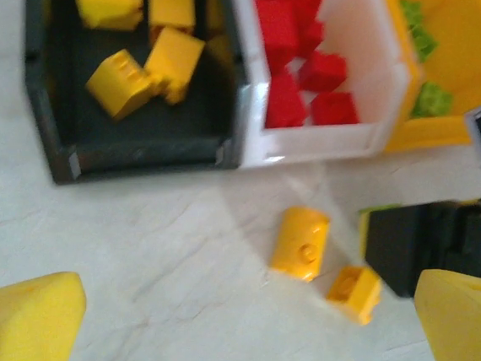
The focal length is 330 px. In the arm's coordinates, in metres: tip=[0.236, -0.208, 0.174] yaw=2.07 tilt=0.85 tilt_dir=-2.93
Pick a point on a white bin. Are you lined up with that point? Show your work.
White bin: pixel (319, 142)
Spot straight below the gripper: (180, 285)
Offset right in the picture ≈ 0.090 m
Offset up in the picture ≈ 0.100 m
Picture right, in the arm's axes = (cos(yaw), sin(yaw)) = (cos(2.07), sin(2.07)) = (-0.479, 0.878)
Picture up, in the arm's axes = (-sin(yaw), cos(yaw)) = (-0.878, -0.479)
Move = offset right × picture right + offset up × picture up = 0.090 × (-0.479, 0.878) + 0.100 × (-0.878, -0.479) = (-0.131, 0.031) m
New position = tip + move = (0.236, -0.208) + (-0.131, 0.031) = (0.105, -0.177) m
Distance to move = √((-0.131)² + 0.031²) = 0.135 m
Lined up (within 0.02 m)? 0.135 ≥ 0.02, so no
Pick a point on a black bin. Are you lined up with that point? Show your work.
Black bin: pixel (133, 150)
Spot straight below the gripper: (180, 285)
Offset right in the picture ≈ -0.040 m
Offset up in the picture ≈ 0.080 m
Picture right, in the arm's axes = (cos(yaw), sin(yaw)) = (cos(2.07), sin(2.07)) = (-0.479, 0.878)
Picture up, in the arm's axes = (-sin(yaw), cos(yaw)) = (-0.878, -0.479)
Move = offset right × picture right + offset up × picture up = -0.040 × (-0.479, 0.878) + 0.080 × (-0.878, -0.479) = (-0.051, -0.073) m
New position = tip + move = (0.236, -0.208) + (-0.051, -0.073) = (0.185, -0.281) m
Distance to move = √((-0.051)² + (-0.073)²) = 0.089 m
Lined up (within 0.02 m)? 0.089 ≥ 0.02, so no
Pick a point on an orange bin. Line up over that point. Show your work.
Orange bin: pixel (454, 19)
Spot straight below the gripper: (180, 285)
Offset right in the picture ≈ 0.239 m
Offset up in the picture ≈ 0.239 m
Picture right, in the arm's axes = (cos(yaw), sin(yaw)) = (cos(2.07), sin(2.07)) = (-0.479, 0.878)
Picture up, in the arm's axes = (-sin(yaw), cos(yaw)) = (-0.878, -0.479)
Move = offset right × picture right + offset up × picture up = 0.239 × (-0.479, 0.878) + 0.239 × (-0.878, -0.479) = (-0.324, 0.095) m
New position = tip + move = (0.236, -0.208) + (-0.324, 0.095) = (-0.088, -0.113) m
Distance to move = √((-0.324)² + 0.095²) = 0.338 m
Lined up already (within 0.02 m)? 0.338 ≥ 0.02, so no
